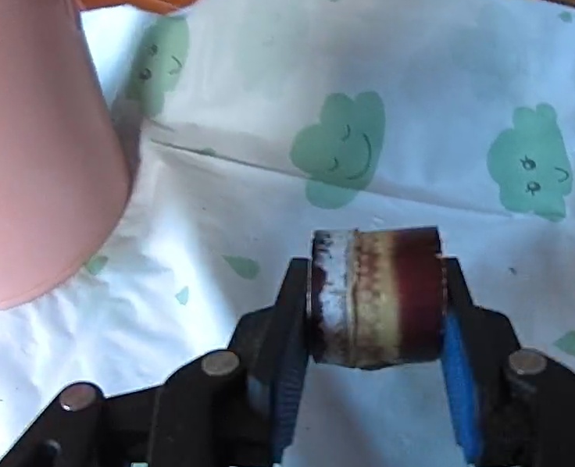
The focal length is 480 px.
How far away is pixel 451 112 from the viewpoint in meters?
0.219

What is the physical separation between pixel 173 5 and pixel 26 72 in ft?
3.158

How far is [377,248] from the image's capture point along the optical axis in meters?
0.106

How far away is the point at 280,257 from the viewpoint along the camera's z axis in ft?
0.631

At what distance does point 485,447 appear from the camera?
0.225 ft

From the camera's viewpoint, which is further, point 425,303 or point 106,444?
point 425,303

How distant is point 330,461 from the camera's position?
0.135 m

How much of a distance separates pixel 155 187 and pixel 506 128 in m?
0.173

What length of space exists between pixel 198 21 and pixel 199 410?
0.221m

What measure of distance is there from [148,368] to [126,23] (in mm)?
224

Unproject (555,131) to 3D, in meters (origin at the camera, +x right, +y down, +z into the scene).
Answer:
(0.135, -0.049, 0.211)

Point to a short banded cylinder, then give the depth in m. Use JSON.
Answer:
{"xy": [375, 296], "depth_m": 0.100}

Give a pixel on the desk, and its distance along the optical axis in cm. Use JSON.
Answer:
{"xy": [465, 103], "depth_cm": 21.9}

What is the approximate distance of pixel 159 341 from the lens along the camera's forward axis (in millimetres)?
169

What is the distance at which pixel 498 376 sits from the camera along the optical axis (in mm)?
78

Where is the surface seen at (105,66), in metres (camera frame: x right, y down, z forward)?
(-0.120, -0.100, 0.277)

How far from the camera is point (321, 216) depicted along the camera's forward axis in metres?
0.208

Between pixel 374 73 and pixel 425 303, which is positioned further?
pixel 374 73

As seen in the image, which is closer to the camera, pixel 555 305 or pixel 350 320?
pixel 350 320
